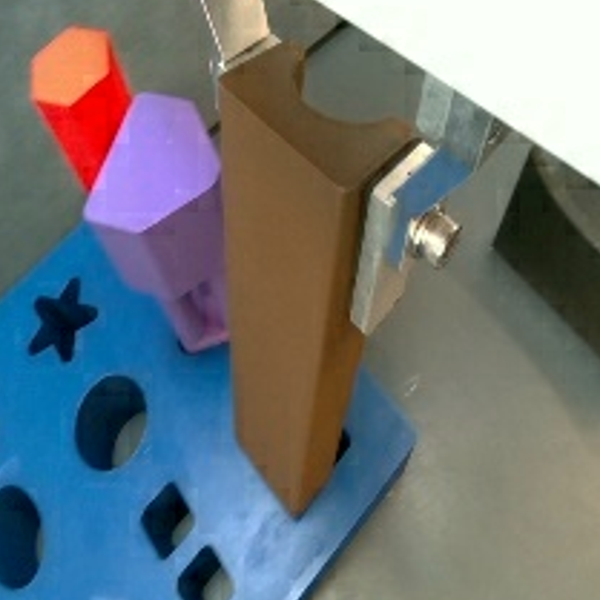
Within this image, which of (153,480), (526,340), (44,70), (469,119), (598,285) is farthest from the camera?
(526,340)

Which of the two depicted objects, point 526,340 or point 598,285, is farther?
point 526,340

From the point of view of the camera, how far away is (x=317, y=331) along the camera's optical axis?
0.14 meters

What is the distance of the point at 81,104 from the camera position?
0.661 ft

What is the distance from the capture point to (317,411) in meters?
0.16

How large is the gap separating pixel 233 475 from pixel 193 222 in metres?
0.11

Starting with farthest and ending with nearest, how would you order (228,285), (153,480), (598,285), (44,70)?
1. (598,285)
2. (153,480)
3. (44,70)
4. (228,285)

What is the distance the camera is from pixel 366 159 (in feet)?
0.37

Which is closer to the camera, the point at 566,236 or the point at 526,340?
the point at 566,236

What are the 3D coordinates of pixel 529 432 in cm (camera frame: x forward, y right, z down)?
(28.4, 14.4, 6.2)

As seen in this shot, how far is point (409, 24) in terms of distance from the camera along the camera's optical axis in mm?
82

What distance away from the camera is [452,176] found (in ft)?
0.35

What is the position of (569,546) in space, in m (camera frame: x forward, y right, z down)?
(0.259, 0.156, 0.107)

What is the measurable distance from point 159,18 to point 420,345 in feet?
0.90

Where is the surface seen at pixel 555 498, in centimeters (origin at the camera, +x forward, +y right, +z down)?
(26.9, 15.3, 8.9)

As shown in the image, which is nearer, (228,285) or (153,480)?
(228,285)

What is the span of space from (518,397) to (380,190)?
230mm

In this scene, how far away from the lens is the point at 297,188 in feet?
0.38

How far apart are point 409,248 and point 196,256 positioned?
0.359 ft

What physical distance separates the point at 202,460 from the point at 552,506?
8.14 inches

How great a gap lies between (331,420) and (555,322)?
0.679ft

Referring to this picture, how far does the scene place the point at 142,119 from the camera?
0.630 ft

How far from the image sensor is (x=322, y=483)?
0.731 ft
